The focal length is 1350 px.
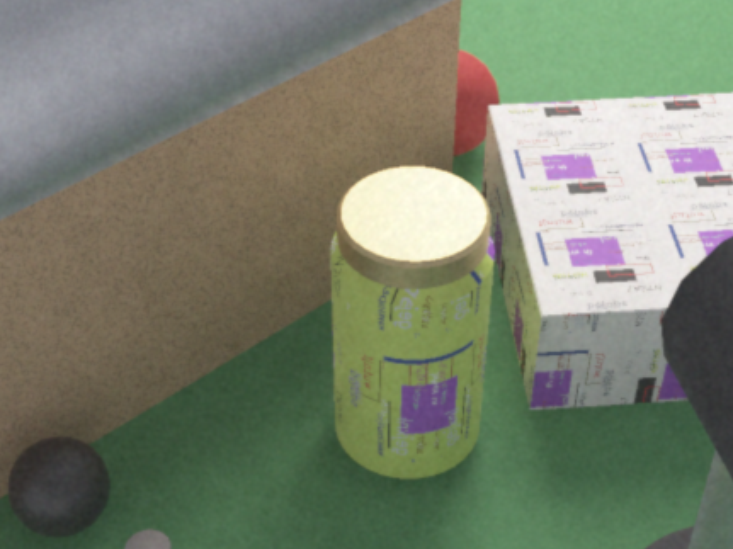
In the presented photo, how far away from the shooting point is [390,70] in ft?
2.04

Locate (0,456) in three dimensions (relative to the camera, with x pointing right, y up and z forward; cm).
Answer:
(-15.8, -7.9, 57.9)

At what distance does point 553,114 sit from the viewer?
69.5 centimetres

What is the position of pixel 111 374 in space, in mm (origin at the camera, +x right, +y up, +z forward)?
(-114, -45, 600)

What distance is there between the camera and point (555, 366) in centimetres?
61.0

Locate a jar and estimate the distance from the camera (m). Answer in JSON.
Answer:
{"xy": [410, 320], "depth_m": 0.526}

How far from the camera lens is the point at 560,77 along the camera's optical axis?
0.83 m

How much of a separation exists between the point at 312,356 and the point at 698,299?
0.893 feet

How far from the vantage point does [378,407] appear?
0.56 m

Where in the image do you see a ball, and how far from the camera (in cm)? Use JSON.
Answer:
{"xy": [58, 486], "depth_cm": 55.0}

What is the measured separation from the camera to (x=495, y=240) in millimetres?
703

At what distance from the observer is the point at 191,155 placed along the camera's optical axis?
0.56 metres

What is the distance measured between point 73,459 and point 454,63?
0.855 ft

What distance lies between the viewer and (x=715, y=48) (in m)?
0.85
